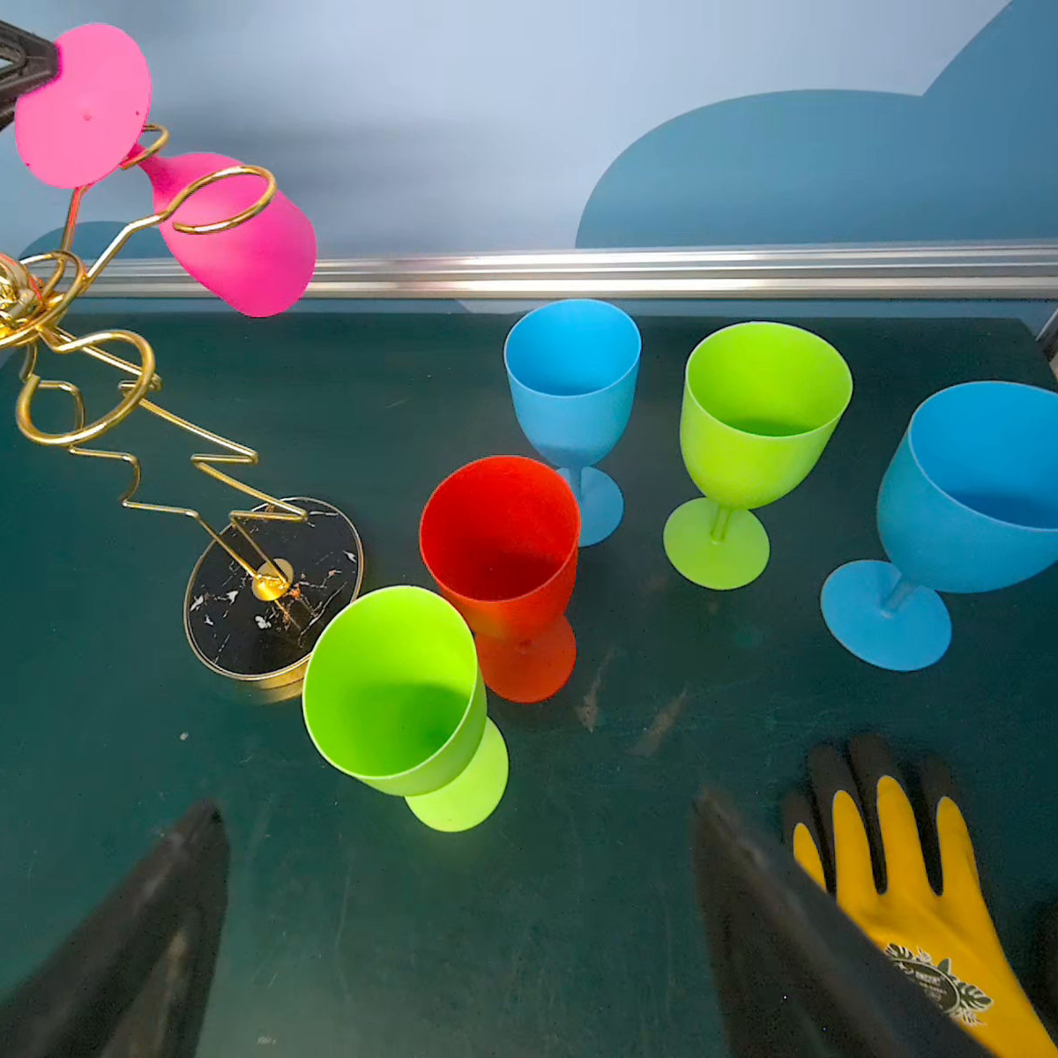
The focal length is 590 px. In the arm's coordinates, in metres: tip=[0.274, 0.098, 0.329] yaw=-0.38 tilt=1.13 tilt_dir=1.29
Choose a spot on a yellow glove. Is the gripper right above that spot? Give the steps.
Yellow glove: pixel (856, 846)
Spot straight below the gripper: (546, 931)
Error right in the picture ~ 0.166 m
Error up in the picture ~ 0.031 m
Picture right, in the arm's axes = (cos(yaw), sin(yaw)) = (cos(-0.38), sin(-0.38)) = (0.929, -0.371)
Picture up, in the arm's axes = (-sin(yaw), cos(yaw)) = (0.371, 0.929)
Move = error right * picture right + error up * picture up = 0.166 * (0.929, -0.371) + 0.031 * (0.371, 0.929) = (0.166, -0.033) m
Target = tip + move = (0.274, 0.098) + (0.166, -0.033) = (0.440, 0.065) m
Distance to move = sqrt(0.166**2 + (-0.033)**2) = 0.169 m
Lined up (within 0.02 m)? 0.169 >= 0.02, so no
